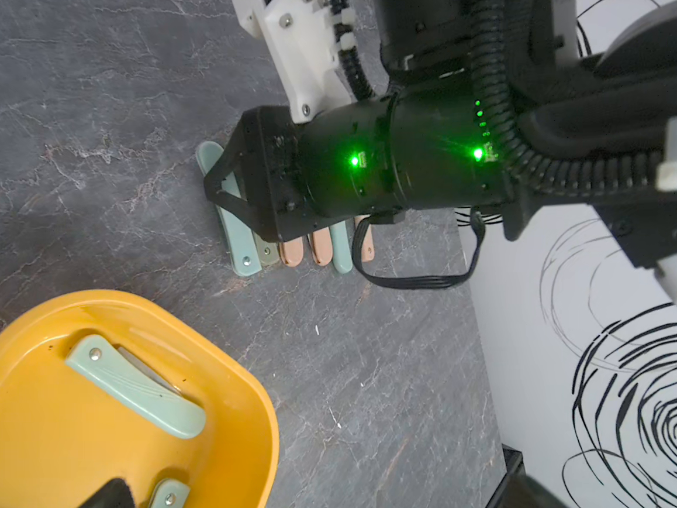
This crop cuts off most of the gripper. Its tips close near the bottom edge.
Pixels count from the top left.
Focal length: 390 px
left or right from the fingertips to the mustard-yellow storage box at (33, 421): Left
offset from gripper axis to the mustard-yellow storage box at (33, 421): 15 centimeters to the left; 8 centimeters down
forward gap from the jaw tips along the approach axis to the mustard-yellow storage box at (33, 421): 9 centimeters
